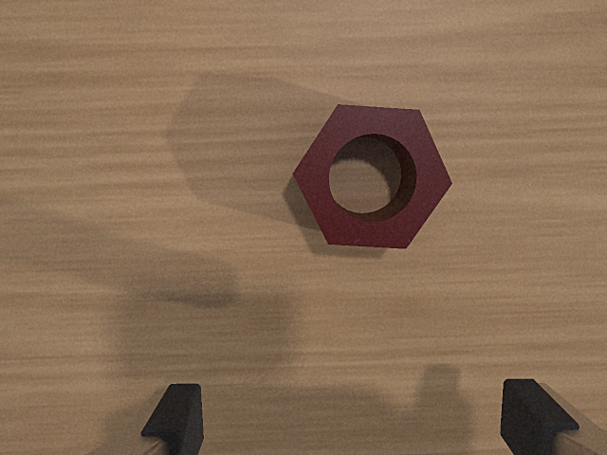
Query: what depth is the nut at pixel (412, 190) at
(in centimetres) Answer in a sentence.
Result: Along the camera's viewing axis, the nut at pixel (412, 190) is 12.5 cm out.
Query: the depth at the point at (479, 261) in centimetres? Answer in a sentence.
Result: Looking through the camera, the point at (479, 261) is about 14.6 cm away.
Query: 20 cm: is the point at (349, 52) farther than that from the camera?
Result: Nope.
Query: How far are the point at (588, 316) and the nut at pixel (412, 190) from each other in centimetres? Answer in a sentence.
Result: As the crow flies, the point at (588, 316) to the nut at pixel (412, 190) is 8.1 cm.
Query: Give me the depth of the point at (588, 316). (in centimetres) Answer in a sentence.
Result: Looking through the camera, the point at (588, 316) is about 14.9 cm away.
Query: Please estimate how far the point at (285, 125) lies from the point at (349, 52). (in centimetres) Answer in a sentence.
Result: The direct distance between the point at (285, 125) and the point at (349, 52) works out to 3.0 cm.
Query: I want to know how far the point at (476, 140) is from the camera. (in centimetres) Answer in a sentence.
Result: The photo places the point at (476, 140) at a depth of 14.0 cm.
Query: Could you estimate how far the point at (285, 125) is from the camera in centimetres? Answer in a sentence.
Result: The photo places the point at (285, 125) at a depth of 14.0 cm.
